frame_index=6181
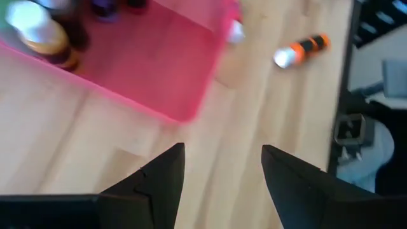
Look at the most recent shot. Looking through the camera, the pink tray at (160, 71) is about 11.6in away.
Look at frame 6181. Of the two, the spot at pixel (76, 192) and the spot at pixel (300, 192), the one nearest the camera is the spot at pixel (300, 192).
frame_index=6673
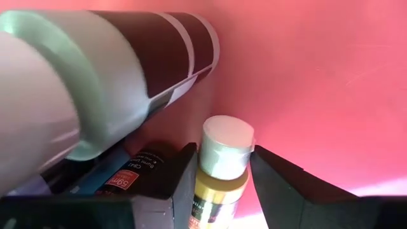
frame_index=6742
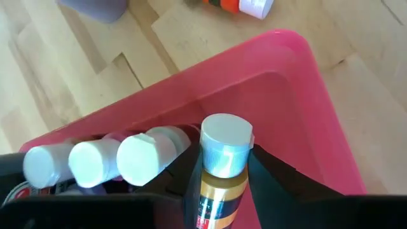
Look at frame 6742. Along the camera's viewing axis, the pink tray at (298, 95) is 6.9in out.
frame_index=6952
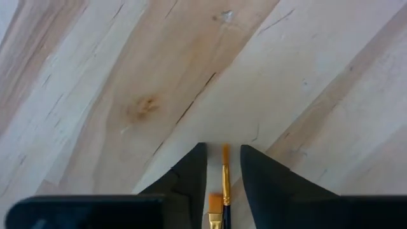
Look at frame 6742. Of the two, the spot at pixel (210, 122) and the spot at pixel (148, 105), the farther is the spot at pixel (148, 105).
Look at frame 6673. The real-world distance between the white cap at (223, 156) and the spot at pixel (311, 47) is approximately 2.4in.
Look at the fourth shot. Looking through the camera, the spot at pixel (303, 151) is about 4.2in away.
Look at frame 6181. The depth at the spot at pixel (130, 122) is 10.6in.
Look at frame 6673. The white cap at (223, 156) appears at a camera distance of 3.7in.
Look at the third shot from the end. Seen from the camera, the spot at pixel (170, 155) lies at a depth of 5.6in.
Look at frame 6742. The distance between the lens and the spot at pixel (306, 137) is 6.9in.
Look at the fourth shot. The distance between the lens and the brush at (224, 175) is 4.4in.
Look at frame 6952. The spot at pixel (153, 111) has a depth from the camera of 3.9in.
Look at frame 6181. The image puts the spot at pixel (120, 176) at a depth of 10.0in.
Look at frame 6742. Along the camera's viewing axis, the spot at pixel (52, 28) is 10.3in out.
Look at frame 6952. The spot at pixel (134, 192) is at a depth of 4.6in.
